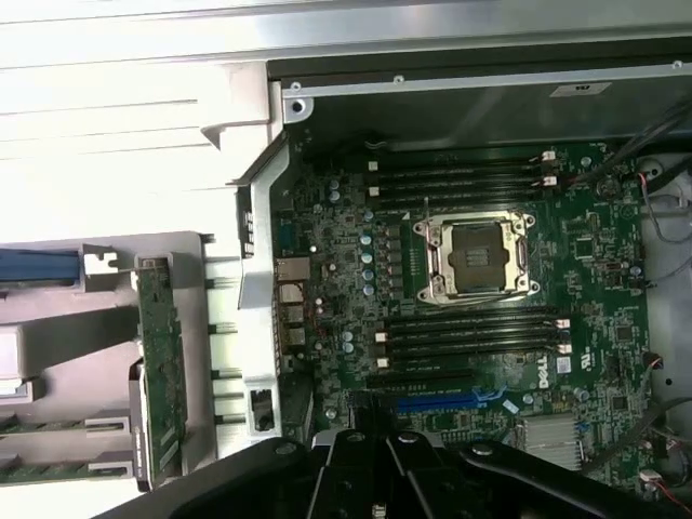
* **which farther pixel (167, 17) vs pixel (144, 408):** pixel (167, 17)
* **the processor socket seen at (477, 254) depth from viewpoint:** 35.2 centimeters
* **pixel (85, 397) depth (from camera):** 36.0 centimeters
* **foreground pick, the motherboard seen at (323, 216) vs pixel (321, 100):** pixel (321, 100)
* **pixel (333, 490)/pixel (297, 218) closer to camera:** pixel (333, 490)
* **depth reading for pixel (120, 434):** 34.3 centimeters
